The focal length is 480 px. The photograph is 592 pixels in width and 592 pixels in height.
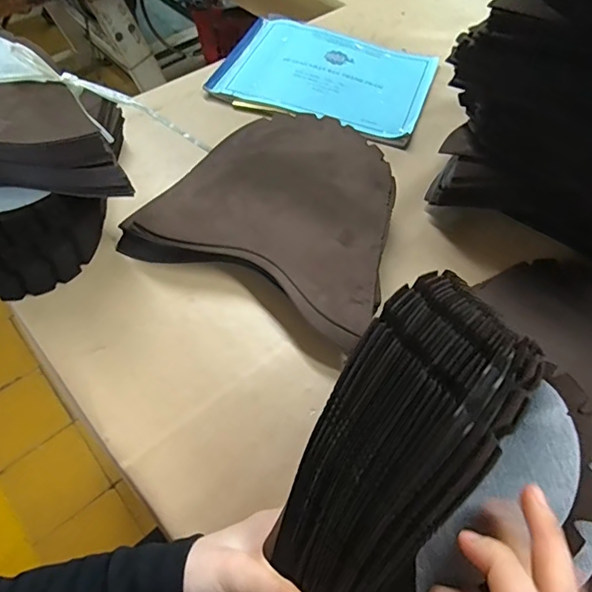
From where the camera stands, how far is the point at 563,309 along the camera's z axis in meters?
0.472

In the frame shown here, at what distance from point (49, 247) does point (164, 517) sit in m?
0.273

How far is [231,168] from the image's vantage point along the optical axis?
21.05 inches

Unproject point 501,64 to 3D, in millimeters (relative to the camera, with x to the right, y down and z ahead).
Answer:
(186, -209, 438)

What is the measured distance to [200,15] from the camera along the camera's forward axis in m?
1.564

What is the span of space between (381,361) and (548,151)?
0.314 metres

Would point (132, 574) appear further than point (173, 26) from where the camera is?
No

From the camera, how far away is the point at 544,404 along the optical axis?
0.901ft

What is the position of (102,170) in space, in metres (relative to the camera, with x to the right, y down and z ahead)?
(-0.181, -0.117, 0.453)

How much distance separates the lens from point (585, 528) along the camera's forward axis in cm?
24.0

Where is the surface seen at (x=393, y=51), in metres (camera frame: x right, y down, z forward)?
(0.149, -0.373, 0.742)

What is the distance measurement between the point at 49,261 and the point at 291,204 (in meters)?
0.248

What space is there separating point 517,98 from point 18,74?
0.470 meters

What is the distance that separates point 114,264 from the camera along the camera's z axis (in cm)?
51.6

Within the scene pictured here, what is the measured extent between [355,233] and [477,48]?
0.653 feet

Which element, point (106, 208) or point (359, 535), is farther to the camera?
point (106, 208)

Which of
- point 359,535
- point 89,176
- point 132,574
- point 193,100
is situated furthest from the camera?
point 193,100

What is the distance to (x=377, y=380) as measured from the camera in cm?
26.9

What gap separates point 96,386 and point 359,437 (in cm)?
27.6

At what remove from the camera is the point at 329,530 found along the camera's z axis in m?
0.274

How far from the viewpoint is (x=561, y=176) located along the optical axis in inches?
17.96

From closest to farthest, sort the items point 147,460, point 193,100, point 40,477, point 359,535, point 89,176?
point 359,535, point 147,460, point 89,176, point 193,100, point 40,477

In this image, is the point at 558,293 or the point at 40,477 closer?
the point at 558,293
